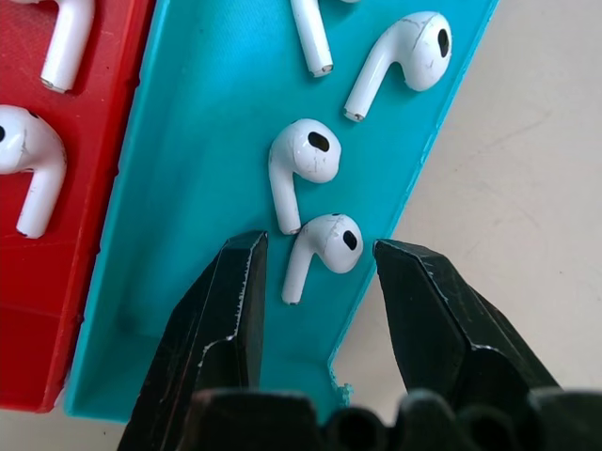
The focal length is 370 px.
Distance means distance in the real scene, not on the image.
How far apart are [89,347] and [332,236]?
6.3cm

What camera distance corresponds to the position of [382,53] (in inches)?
3.69

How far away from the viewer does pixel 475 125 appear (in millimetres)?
111

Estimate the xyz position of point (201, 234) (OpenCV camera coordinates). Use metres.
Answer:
(-0.026, 0.003, 0.103)

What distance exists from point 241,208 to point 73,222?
44 mm

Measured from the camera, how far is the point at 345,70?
0.320 feet

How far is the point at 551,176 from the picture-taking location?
0.124m

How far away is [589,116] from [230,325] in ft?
0.431

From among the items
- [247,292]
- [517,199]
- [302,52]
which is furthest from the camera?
[517,199]

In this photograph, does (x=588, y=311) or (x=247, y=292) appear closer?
(x=247, y=292)

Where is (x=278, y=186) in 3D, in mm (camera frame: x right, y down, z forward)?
(-4, -10, 99)

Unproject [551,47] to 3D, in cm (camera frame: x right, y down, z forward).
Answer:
(7.6, -5.2, 10.8)

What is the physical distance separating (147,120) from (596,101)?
5.33 inches

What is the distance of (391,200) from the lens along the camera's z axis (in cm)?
11.2

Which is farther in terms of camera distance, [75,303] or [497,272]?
[497,272]

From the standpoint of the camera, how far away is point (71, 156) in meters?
0.091

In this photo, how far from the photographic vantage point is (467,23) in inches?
3.89

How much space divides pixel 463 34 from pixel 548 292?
3.98 inches

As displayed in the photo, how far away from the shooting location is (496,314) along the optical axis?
0.220 feet

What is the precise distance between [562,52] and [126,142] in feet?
0.406

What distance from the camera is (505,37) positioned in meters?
0.103

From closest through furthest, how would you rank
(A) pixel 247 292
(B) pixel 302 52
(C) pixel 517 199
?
(A) pixel 247 292
(B) pixel 302 52
(C) pixel 517 199
